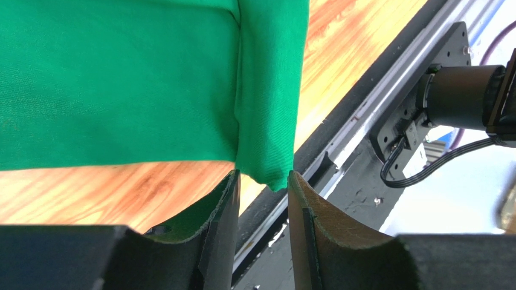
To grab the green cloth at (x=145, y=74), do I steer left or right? left
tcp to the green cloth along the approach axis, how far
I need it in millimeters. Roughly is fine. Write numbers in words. thirty-eight millimetres
